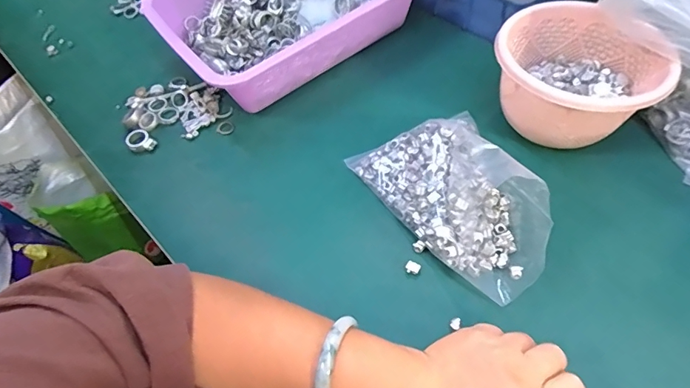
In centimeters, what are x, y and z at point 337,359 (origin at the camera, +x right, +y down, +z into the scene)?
(-0.5, 11.1, 28.2)

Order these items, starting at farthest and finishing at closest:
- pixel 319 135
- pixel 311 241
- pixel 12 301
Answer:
pixel 319 135 > pixel 311 241 > pixel 12 301

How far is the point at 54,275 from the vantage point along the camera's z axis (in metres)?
0.253

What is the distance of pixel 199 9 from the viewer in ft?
1.779

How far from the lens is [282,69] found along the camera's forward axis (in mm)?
458

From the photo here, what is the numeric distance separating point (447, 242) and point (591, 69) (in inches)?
9.48

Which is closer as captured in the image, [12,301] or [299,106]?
[12,301]

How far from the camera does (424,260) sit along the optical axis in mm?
384

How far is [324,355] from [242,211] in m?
0.201

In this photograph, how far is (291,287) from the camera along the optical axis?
393mm

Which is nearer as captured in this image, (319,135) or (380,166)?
(380,166)

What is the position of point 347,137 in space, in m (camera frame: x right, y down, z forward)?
(0.003, -0.062, 0.467)

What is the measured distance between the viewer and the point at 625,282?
0.362m

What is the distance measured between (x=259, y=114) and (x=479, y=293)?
31.5 cm

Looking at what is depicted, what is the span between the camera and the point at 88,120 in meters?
0.514

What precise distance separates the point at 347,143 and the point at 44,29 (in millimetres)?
507

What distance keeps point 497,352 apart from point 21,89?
2.585 ft

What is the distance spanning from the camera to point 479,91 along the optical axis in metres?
0.495

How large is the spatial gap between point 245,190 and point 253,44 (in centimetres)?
20.2

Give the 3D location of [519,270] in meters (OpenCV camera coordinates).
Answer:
(0.149, 0.065, 0.366)

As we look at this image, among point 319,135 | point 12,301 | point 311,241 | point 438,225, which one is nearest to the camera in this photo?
point 12,301

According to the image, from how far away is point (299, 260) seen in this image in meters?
0.405

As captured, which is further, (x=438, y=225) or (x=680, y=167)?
(x=680, y=167)
